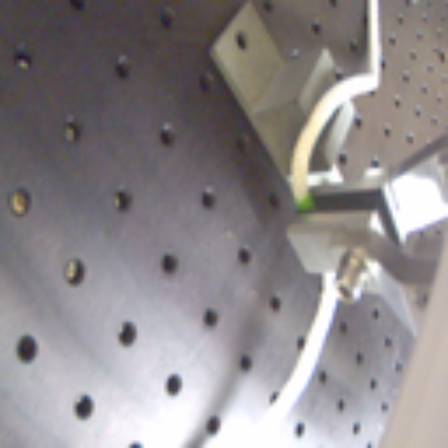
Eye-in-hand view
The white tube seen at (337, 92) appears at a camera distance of 13.3 centimetres.
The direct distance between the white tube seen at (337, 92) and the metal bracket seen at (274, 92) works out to 2.6 centimetres.
